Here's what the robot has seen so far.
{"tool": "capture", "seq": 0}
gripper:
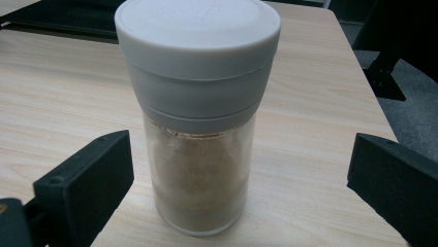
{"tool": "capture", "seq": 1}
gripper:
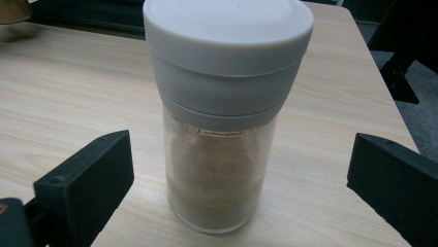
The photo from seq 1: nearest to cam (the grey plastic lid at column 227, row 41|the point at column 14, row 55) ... grey plastic lid at column 227, row 41
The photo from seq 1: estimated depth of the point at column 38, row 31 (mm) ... 437
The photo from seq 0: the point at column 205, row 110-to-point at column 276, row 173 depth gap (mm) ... 137
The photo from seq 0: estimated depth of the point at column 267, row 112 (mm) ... 315
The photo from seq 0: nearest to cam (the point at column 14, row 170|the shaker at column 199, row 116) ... shaker at column 199, row 116
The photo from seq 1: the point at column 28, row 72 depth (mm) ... 339
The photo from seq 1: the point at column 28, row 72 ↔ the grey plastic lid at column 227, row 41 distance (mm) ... 392
